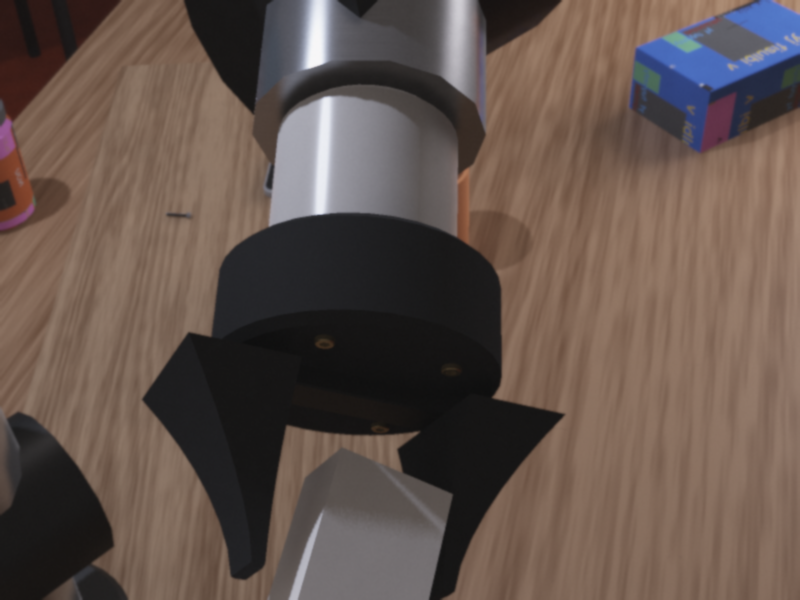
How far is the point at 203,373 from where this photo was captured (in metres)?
0.267

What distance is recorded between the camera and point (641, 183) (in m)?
1.017

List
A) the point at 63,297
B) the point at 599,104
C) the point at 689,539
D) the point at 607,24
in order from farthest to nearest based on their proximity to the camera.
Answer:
the point at 607,24, the point at 599,104, the point at 63,297, the point at 689,539

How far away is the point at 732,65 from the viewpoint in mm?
1035

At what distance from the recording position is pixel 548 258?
94.5cm

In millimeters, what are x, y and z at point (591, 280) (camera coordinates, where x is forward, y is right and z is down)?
(923, 151, -15)

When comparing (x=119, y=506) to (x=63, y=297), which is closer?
(x=119, y=506)

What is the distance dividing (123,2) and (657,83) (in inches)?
24.00

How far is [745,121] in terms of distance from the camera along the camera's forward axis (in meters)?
1.059

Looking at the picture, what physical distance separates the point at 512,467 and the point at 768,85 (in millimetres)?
844

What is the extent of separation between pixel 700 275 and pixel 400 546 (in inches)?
27.30

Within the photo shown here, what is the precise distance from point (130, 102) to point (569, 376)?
0.548 metres

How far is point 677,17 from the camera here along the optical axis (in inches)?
48.63

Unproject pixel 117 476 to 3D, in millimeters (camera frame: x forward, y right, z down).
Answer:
(788, -191, 119)

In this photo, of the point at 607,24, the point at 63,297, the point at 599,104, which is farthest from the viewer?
the point at 607,24

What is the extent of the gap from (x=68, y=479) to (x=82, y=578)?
13.2 cm

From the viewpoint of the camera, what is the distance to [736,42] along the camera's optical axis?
1064 mm

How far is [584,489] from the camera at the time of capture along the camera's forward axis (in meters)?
0.767

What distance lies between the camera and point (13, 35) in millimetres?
2755

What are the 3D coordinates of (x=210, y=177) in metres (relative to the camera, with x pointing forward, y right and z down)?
(1.044, -0.169, -0.110)

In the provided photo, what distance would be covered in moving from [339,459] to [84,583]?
1.495ft

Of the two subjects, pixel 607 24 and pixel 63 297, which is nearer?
pixel 63 297

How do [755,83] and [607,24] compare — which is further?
[607,24]
